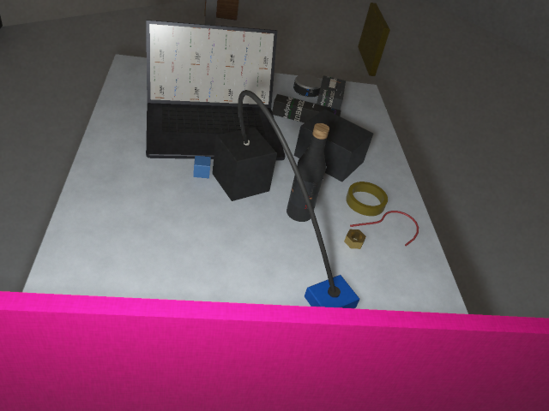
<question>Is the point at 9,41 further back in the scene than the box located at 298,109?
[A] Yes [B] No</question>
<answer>[A]</answer>
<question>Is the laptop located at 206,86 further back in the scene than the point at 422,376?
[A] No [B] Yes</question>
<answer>[B]</answer>
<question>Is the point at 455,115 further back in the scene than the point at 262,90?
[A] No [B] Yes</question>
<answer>[B]</answer>
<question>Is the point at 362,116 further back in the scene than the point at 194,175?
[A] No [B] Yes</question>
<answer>[B]</answer>
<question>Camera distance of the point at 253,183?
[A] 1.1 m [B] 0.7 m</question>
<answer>[A]</answer>
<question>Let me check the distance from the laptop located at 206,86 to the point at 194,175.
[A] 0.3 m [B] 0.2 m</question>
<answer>[A]</answer>
